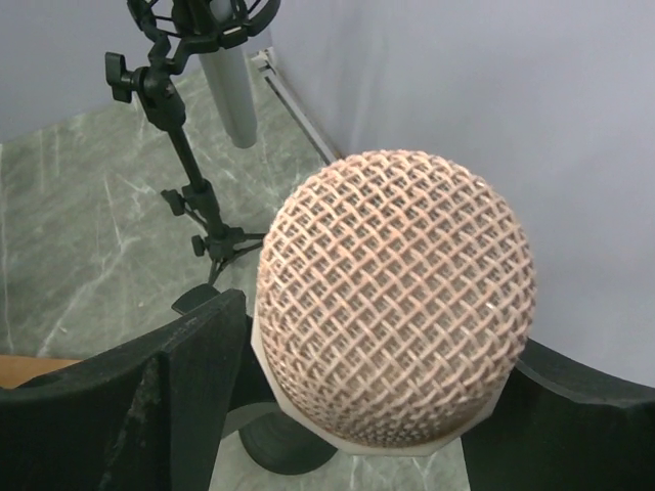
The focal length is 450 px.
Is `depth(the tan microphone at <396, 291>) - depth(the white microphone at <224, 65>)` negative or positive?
Negative.

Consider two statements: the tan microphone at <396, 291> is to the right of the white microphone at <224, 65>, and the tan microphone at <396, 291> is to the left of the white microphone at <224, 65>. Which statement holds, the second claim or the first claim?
The first claim.

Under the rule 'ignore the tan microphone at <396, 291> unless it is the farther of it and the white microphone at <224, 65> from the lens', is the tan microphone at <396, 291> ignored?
Yes.

